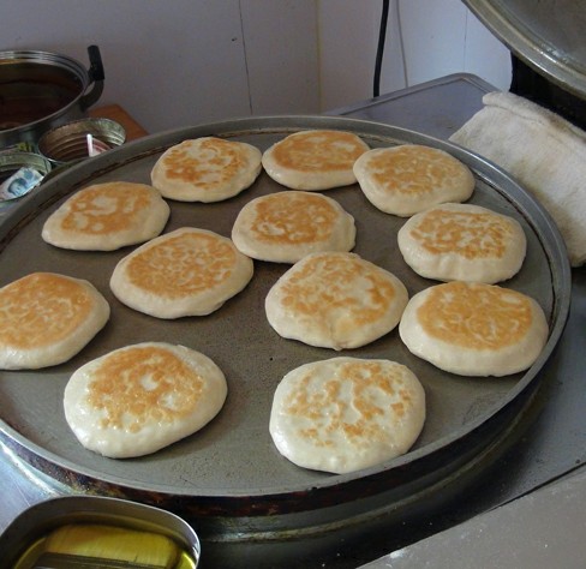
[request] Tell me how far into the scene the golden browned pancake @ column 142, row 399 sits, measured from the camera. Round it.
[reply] 82 centimeters
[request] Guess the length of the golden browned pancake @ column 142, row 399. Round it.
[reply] 12 centimeters
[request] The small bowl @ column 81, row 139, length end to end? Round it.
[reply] 9 centimeters
